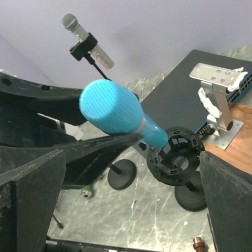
- Which lies nearer to the arm's fingertips, the metal bracket located at (218, 99) or the microphone located at (115, 110)? Answer in a sentence.
- I'd say the microphone.
